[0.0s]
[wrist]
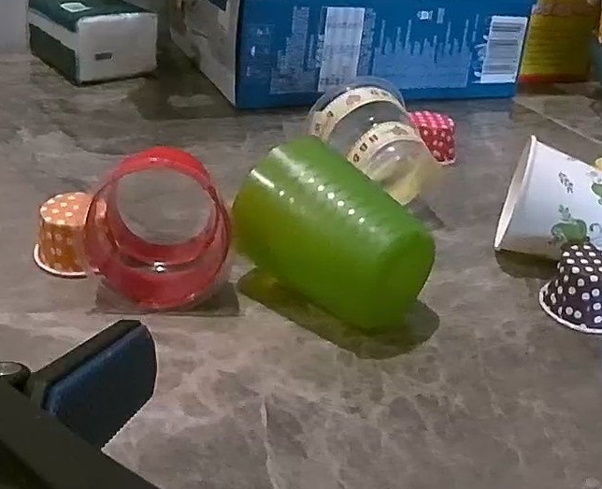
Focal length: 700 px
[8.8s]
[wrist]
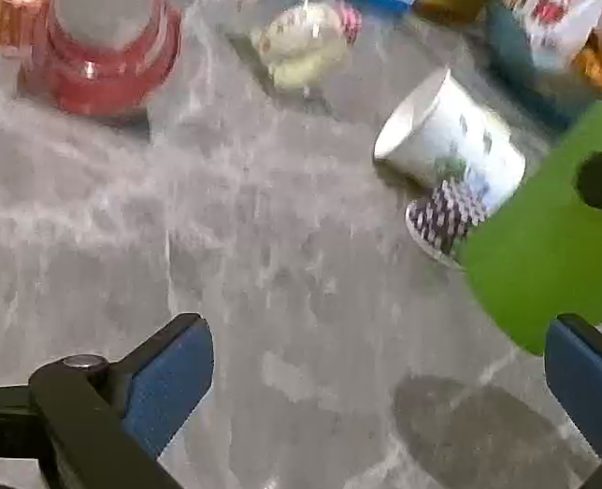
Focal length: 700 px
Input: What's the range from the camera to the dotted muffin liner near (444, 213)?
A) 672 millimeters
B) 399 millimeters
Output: B
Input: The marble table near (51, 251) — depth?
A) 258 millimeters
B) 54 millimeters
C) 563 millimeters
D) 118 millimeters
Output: A
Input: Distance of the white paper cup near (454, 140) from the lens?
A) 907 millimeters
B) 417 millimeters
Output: B
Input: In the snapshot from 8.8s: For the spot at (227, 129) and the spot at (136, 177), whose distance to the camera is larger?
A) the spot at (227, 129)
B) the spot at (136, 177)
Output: A
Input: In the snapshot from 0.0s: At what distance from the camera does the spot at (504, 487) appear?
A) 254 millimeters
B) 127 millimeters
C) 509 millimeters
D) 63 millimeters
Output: A
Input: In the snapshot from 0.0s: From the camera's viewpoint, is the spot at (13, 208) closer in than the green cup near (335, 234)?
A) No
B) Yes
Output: A
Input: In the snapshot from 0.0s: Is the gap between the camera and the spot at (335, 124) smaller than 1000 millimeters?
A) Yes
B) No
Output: A
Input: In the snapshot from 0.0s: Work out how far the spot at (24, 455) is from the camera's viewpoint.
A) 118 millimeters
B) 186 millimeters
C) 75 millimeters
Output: C
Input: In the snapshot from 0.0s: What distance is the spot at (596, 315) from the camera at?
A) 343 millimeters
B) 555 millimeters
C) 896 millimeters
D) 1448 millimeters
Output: A
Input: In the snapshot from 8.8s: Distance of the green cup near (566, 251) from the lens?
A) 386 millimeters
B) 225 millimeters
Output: B
